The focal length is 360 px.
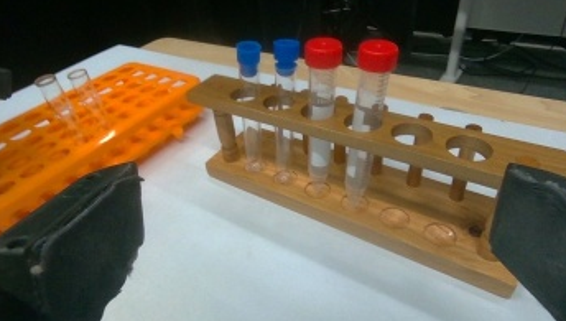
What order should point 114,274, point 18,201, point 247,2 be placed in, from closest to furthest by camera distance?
point 114,274, point 18,201, point 247,2

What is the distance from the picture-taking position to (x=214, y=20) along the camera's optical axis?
1609mm

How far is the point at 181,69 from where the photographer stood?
0.514 metres

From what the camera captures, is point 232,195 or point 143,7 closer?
point 232,195

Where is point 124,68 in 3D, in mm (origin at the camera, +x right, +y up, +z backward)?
(-188, 109, -418)

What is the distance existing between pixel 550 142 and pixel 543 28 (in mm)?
1412

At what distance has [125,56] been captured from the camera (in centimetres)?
57.7

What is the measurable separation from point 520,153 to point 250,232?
0.178 metres

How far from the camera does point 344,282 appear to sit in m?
0.229

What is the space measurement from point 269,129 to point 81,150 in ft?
0.572

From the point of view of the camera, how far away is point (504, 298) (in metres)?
0.211

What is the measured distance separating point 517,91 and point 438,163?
1.665 meters

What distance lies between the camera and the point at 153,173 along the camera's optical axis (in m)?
0.334

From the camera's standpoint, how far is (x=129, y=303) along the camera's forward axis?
0.231m

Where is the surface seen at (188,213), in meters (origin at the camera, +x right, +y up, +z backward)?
(-0.077, -0.043, -0.290)

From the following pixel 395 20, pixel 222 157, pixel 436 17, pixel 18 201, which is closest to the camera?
pixel 18 201

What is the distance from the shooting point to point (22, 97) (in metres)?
0.491

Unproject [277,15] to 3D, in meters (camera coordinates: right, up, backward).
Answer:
(-0.025, 0.627, -1.537)

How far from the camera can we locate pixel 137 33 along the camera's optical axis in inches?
55.37

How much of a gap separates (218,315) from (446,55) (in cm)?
201.0

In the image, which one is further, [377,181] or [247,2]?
[247,2]

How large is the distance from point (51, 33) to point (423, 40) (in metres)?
1.844
